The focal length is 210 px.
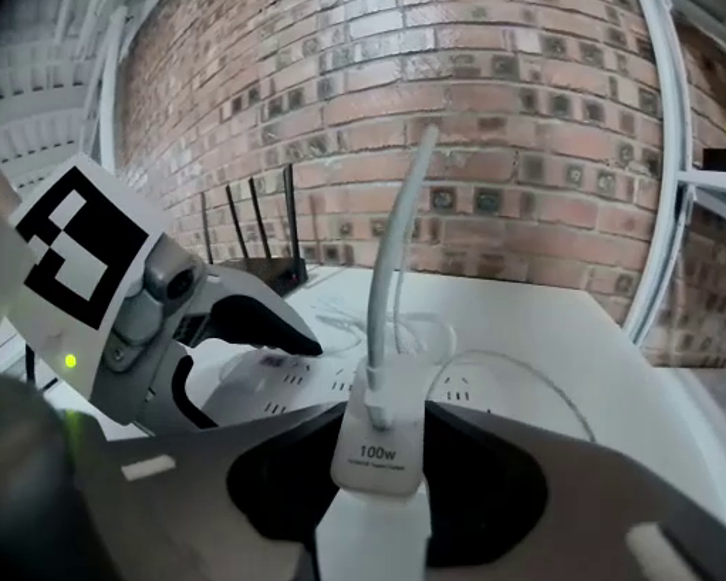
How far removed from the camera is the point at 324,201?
0.452m

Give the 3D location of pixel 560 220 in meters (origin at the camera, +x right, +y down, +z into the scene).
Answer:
(0.335, -0.126, 0.268)

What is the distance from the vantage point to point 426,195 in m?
0.359

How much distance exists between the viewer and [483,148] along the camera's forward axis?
283mm

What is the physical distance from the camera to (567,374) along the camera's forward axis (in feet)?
0.482

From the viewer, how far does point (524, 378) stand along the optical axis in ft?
0.522

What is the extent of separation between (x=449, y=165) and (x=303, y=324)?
34.5 centimetres

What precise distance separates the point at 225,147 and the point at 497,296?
2.534 feet

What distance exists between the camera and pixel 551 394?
135 mm

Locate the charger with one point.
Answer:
(380, 460)

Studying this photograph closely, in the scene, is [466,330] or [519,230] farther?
[519,230]

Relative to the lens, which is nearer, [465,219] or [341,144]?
[465,219]

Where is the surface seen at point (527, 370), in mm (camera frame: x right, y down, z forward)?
(162, 80, 167)

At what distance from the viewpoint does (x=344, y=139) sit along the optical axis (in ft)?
1.240

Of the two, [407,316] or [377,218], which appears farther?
[377,218]

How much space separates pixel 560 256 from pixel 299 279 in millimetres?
484

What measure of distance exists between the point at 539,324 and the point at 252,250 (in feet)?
2.316

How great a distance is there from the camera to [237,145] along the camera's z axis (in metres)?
0.484
